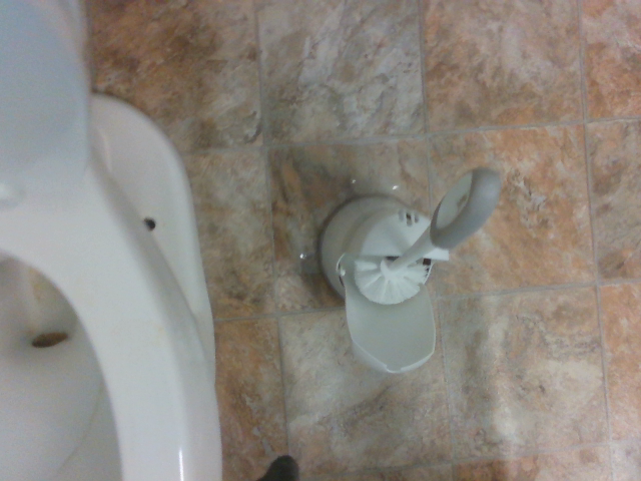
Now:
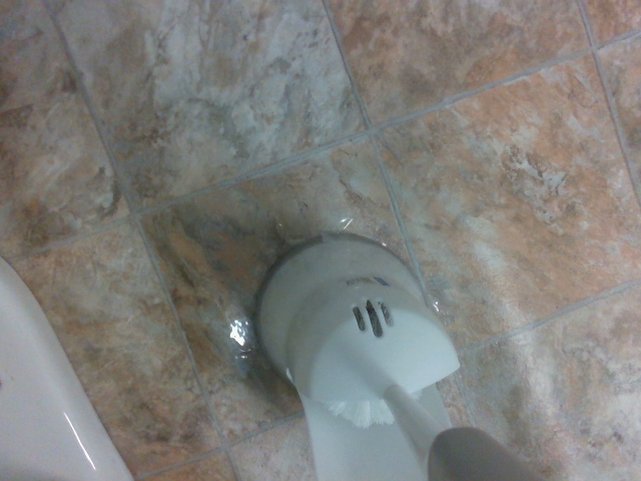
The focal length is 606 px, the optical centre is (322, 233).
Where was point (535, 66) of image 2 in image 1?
[543, 122]
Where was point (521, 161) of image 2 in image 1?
[519, 181]
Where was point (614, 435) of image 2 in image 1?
[539, 387]
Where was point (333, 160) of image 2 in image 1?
[398, 147]
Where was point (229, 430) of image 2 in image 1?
[283, 304]
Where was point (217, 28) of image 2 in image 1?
[350, 46]
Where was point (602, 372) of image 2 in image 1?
[540, 340]
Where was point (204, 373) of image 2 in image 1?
[278, 262]
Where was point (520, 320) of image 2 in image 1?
[492, 286]
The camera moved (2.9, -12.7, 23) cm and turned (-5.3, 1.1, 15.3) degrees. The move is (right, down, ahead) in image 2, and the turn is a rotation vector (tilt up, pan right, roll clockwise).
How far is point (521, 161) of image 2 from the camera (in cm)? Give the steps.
Match in image 1: (519, 181)
Lens distortion: small
Without the rotation = (519, 181) rotated by (5.3, -1.1, -15.3) degrees = (481, 76)
Shift in y = 76 − 161 = -85 px
Pixels from centre = 76 − 233 = -157 px
Depth = (focal length × move down − pixels from centre × move ahead) ÷ shift = (606 × (-12.7) − (-157) × 23) ÷ (-85) = (-7696.2 − (-3611)) ÷ (-85) = -4085.2 ÷ (-85) = 48.1 cm
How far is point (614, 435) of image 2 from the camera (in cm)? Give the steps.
Match in image 1: (539, 387)
Lens distortion: small
Without the rotation = (539, 387) rotated by (5.3, -1.1, -15.3) degrees = (548, 269)
Shift in y = 269 − 435 = -166 px
Pixels from centre = 269 − 233 = 36 px
Depth = (focal length × move down − pixels from centre × move ahead) ÷ shift = (606 × (-12.7) − 36 × 23) ÷ (-166) = (-7696.2 − 828) ÷ (-166) = -8524.2 ÷ (-166) = 51.4 cm
